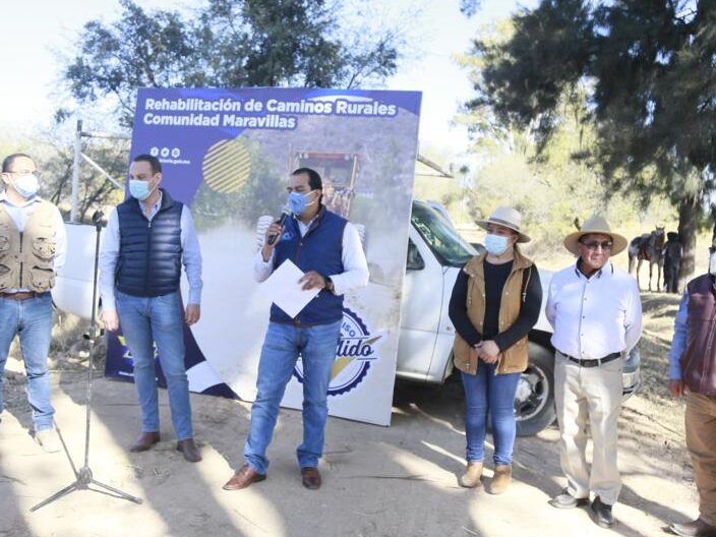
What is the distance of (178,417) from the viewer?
187 inches

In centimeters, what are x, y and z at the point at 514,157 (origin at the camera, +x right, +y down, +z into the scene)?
(799, -572, 3551)

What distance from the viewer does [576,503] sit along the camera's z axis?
4424 millimetres

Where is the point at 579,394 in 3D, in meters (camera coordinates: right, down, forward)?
(1.36, 0.77, 4.28)

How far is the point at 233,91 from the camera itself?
20.3ft

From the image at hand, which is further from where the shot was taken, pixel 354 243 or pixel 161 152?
pixel 161 152

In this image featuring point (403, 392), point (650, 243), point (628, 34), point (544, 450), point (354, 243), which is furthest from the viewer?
point (650, 243)

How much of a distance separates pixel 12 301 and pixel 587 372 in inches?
145

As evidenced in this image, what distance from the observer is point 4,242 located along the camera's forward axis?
171 inches

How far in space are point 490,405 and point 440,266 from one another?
147 cm

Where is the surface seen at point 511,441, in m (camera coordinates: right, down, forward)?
(1.01, 1.15, 4.59)

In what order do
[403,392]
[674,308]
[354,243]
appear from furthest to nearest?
[674,308] → [403,392] → [354,243]

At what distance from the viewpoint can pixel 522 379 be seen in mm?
5715

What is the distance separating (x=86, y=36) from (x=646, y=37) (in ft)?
45.9

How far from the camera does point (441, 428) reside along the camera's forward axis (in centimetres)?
590

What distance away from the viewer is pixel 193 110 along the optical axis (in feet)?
20.7

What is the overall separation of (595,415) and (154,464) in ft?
9.47

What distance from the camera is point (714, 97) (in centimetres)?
841

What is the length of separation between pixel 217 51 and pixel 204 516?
49.0ft

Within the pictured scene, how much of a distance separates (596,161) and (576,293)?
7.45m

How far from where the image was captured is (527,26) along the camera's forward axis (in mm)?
11006

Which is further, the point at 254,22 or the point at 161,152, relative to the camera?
the point at 254,22

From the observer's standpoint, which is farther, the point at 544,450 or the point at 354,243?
the point at 544,450
